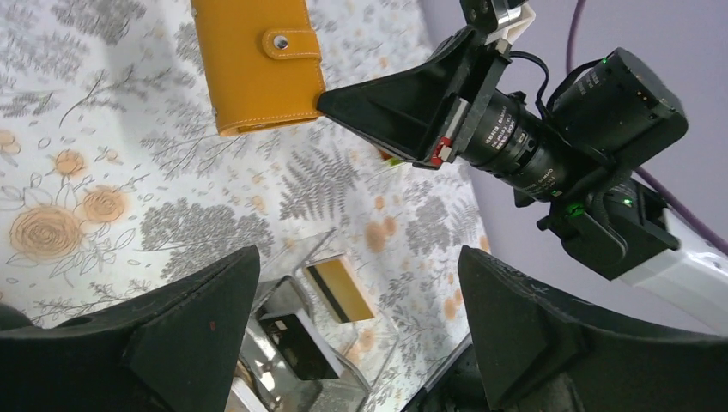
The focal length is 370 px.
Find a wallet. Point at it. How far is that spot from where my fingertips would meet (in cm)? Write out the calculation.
Where the fingertips would meet: at (360, 256), depth ≈ 14.9 cm
Wallet: at (256, 34), depth ≈ 24.7 cm
Forward = object depth - fingertip depth = 24.7 - 14.9 = 9.8 cm
Right of the fingertips ≈ -7.2 cm
Down from the fingertips ≈ -13.7 cm
Straight-line distance = sqrt(forward^2 + right^2 + down^2) = sqrt(9.8^2 + (-7.2)^2 + (-13.7)^2) = 18.3 cm
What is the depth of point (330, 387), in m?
0.423
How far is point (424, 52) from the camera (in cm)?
78.2
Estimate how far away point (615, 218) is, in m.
0.273
